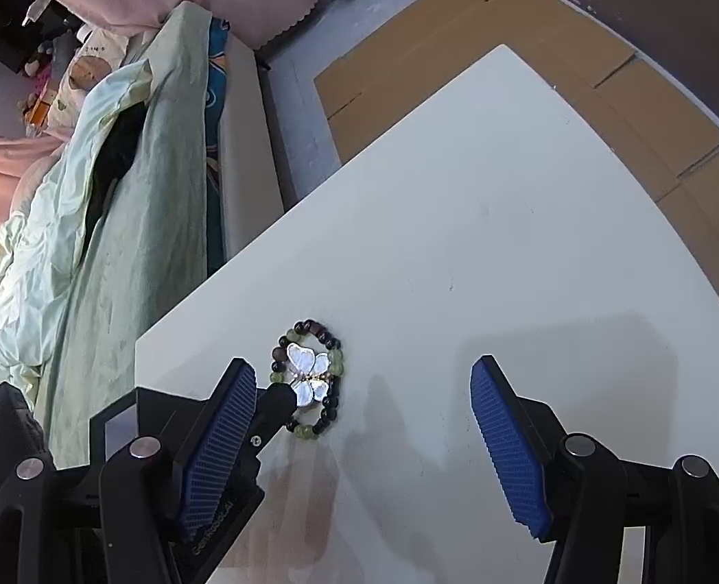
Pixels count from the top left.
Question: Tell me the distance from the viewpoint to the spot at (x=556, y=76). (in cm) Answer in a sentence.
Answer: The spot at (x=556, y=76) has a depth from the camera of 69.7 cm.

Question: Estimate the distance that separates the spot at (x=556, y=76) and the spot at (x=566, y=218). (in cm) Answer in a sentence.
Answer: The Euclidean distance from the spot at (x=556, y=76) to the spot at (x=566, y=218) measures 71.5 cm.

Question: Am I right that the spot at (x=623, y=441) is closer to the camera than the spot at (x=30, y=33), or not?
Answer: Yes.

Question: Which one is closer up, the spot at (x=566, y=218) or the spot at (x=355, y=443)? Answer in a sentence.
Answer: Weighing the spot at (x=566, y=218) against the spot at (x=355, y=443) for camera distance, the nearer is the spot at (x=566, y=218).

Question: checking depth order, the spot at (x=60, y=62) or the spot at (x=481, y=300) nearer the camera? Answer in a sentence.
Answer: When the spot at (x=60, y=62) and the spot at (x=481, y=300) are compared by distance to the camera, the closer is the spot at (x=481, y=300).

